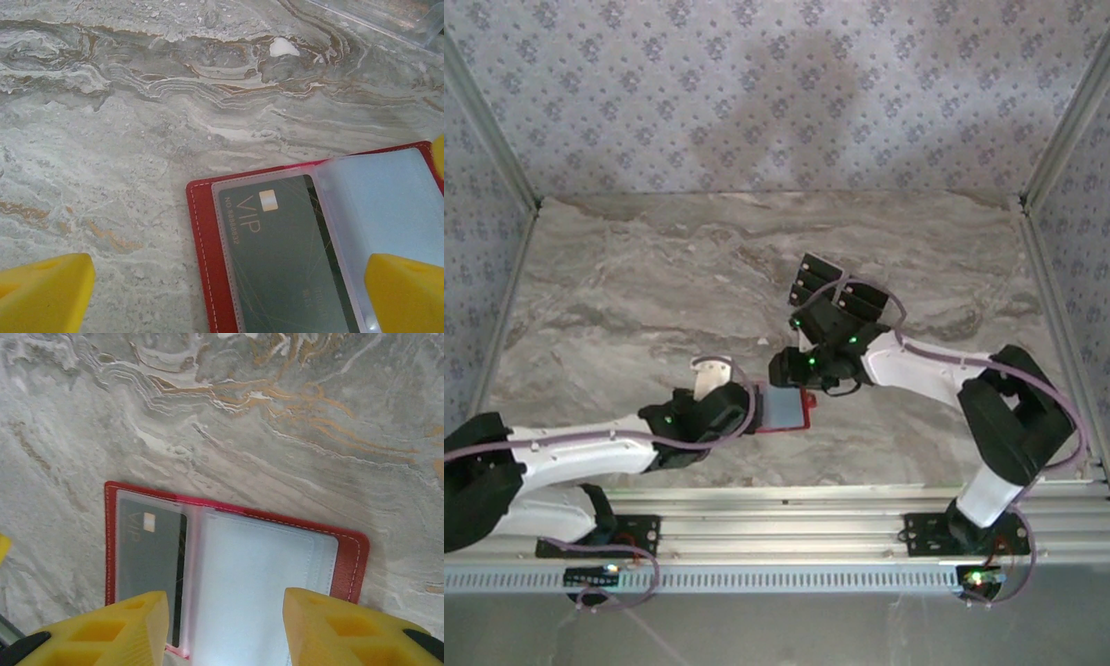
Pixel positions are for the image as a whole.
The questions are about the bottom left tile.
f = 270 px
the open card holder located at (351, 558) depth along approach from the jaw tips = 2.7 centimeters
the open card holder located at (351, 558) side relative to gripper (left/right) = right
